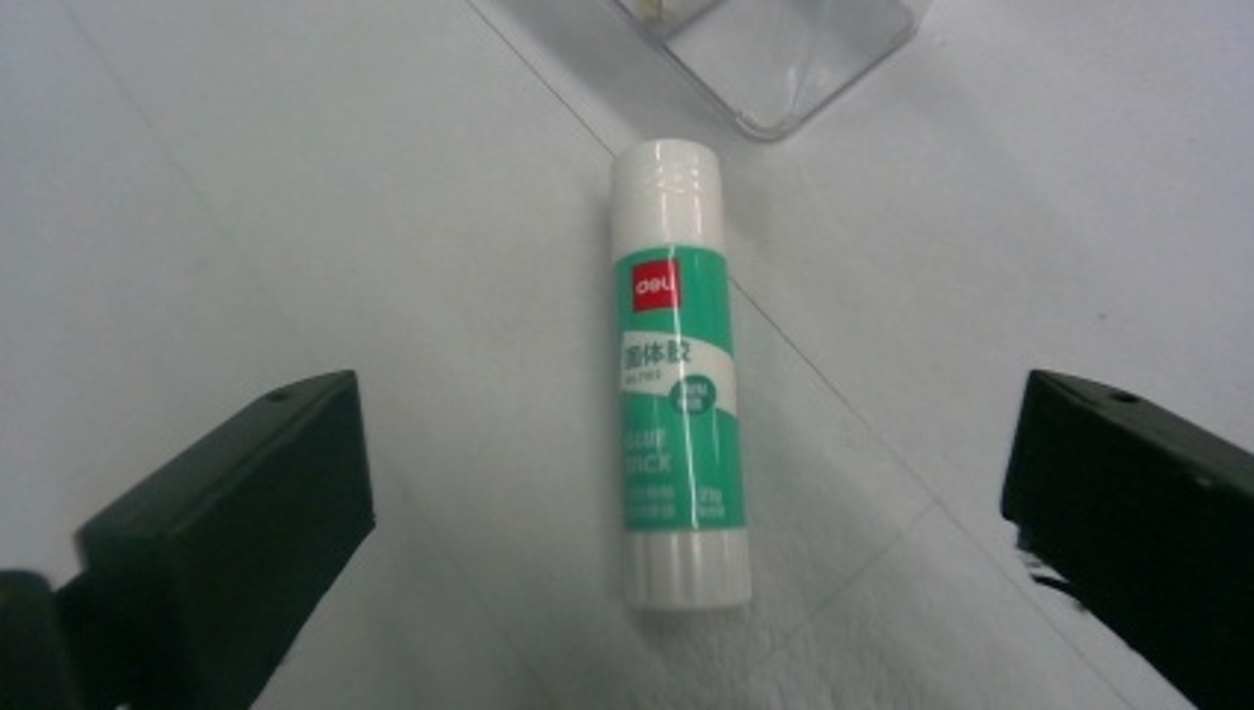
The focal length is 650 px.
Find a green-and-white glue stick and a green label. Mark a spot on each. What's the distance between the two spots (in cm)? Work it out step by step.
Green-and-white glue stick: pixel (684, 572), depth ≈ 12.8 cm
Green label: pixel (681, 430), depth ≈ 12.8 cm
Offset across the image ≈ 2.8 cm
Depth offset = 12.8 - 12.8 = 0.0 cm
Distance = √(offset across the image² + depth offset²) = √(2.8² + 0.0²) = 2.8 cm
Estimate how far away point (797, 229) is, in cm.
16.0
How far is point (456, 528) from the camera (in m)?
0.146
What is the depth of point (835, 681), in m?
0.134
